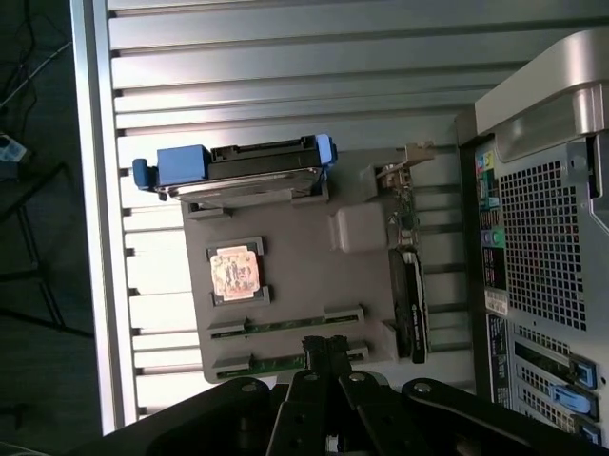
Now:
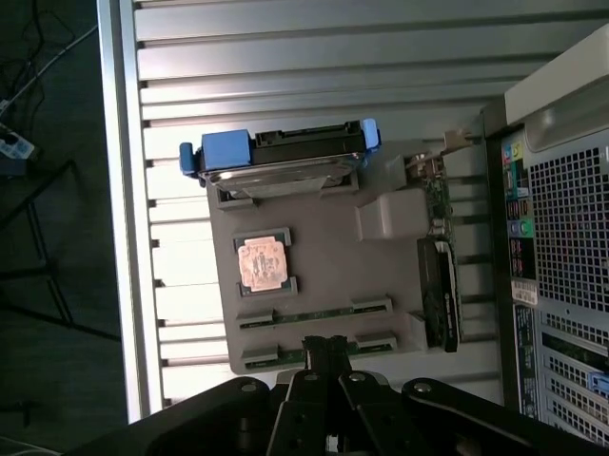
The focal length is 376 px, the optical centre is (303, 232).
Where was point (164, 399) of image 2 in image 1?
[138, 407]
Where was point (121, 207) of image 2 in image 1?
[95, 216]
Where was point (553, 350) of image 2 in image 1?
[524, 360]
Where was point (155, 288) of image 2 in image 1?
[129, 296]
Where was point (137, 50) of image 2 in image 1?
[111, 59]
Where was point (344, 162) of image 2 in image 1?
[304, 176]
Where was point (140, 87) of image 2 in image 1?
[114, 96]
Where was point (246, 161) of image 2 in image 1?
[201, 176]
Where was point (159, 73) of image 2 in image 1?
[134, 82]
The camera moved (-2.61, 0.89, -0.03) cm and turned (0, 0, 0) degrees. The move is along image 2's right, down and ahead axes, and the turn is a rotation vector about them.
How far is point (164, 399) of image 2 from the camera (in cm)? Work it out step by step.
Match in image 1: (138, 407)
Lens distortion: small
Without the rotation = (138, 407) rotated by (0, 0, 0) degrees = (138, 407)
Disparity in x = 138 - 164 = -26 px
Pixels from centre = 138 - 303 = -165 px
Depth = (focal length * move right - pixels from centre * move ahead) / disparity = (376 * (-2.61) - (-165) * (-0.03)) / (-26) = (-981.36 - 4.95) / (-26) = -986.31 / (-26) = 37.9 cm
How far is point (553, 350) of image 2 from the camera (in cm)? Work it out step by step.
Match in image 1: (524, 360)
Lens distortion: small
Without the rotation = (524, 360) rotated by (0, 0, 0) degrees = (524, 360)
Disparity in x = 524 - 553 = -29 px
Pixels from centre = 524 - 303 = 221 px
Depth = (focal length * move right - pixels from centre * move ahead) / disparity = (376 * (-2.61) - 221 * (-0.03)) / (-29) = (-981.36 - (-6.63)) / (-29) = -974.73 / (-29) = 33.6 cm
